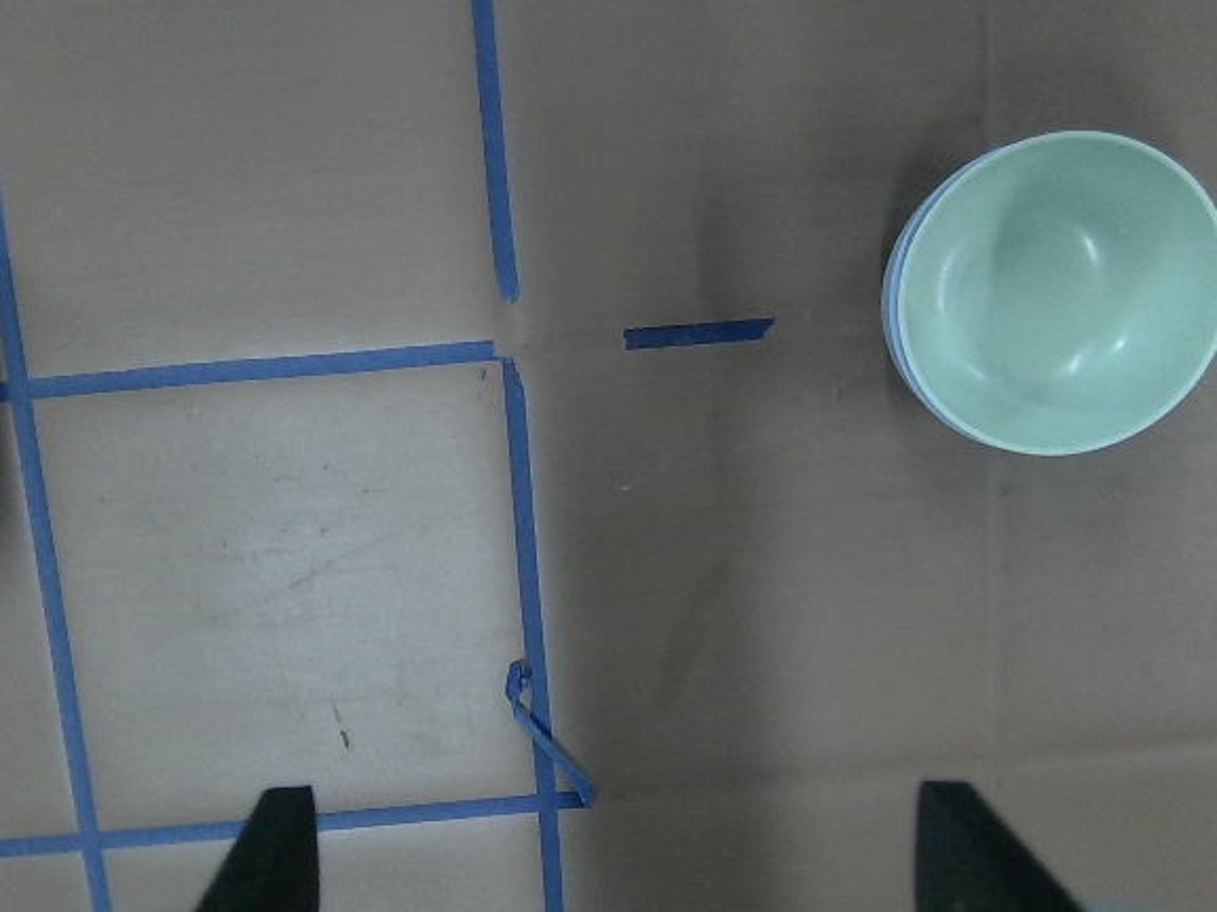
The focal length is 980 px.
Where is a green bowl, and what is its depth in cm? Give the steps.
Location: (1051, 290)
Endpoints: (1051, 136), (1051, 454)
Span in pixels = 454 − 136 = 318 px
Actual span ≈ 13.8 cm
Depth = focal length × actual span / span in pixels = 980 × 13.8 / 318 = 42.5 cm
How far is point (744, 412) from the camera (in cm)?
48.8
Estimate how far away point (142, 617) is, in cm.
49.4
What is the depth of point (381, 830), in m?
0.52
